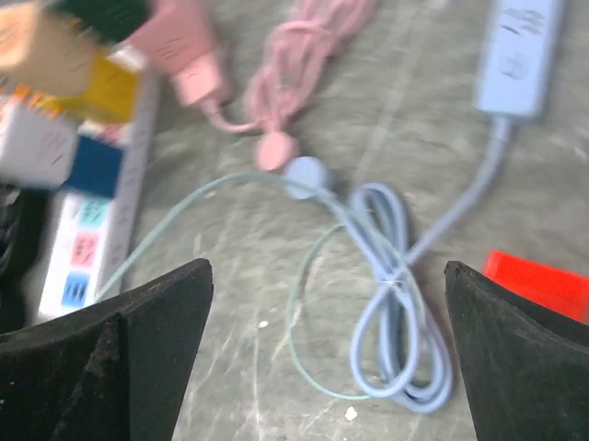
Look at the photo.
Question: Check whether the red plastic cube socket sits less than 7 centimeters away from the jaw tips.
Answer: no

